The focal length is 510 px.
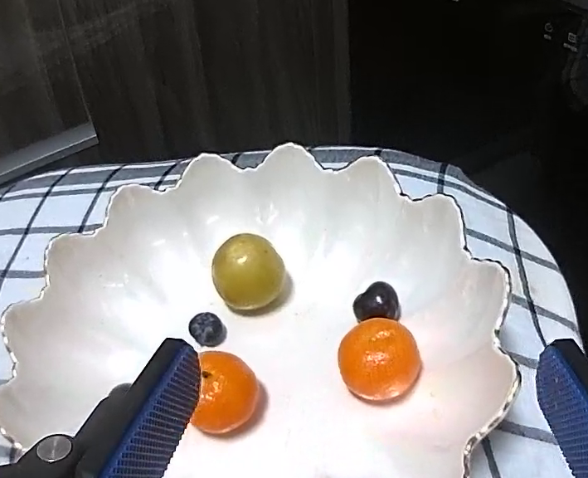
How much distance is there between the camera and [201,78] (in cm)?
72.5

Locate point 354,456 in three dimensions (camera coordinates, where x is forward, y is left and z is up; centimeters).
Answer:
(25.4, -2.9, -11.7)

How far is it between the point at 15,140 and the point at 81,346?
46.9 cm

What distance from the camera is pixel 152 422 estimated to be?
0.303ft

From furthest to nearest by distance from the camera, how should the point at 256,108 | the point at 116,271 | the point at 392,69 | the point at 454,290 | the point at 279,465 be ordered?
the point at 256,108, the point at 392,69, the point at 116,271, the point at 454,290, the point at 279,465

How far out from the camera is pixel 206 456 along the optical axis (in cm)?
26.8

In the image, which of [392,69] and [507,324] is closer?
[507,324]

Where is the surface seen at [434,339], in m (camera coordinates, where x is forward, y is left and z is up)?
(0.286, -0.080, -0.060)

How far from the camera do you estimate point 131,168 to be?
0.494m

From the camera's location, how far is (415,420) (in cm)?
26.0

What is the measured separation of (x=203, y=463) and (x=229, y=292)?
0.110 metres

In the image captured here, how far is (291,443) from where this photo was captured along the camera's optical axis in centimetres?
26.8

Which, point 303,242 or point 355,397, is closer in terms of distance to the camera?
point 355,397

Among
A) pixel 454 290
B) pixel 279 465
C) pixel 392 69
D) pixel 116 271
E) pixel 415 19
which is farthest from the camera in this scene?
pixel 392 69

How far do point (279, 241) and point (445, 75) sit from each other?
0.350 metres

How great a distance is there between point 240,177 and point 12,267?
0.747ft

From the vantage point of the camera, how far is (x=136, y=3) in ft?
2.003

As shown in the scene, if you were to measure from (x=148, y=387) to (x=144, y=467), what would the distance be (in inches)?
0.66

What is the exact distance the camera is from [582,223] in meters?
0.471

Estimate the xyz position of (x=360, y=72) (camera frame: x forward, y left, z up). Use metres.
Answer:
(0.761, -0.100, 0.259)

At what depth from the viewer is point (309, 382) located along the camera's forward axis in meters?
0.297

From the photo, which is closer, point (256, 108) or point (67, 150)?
point (67, 150)

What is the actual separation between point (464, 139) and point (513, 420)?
1.391 feet
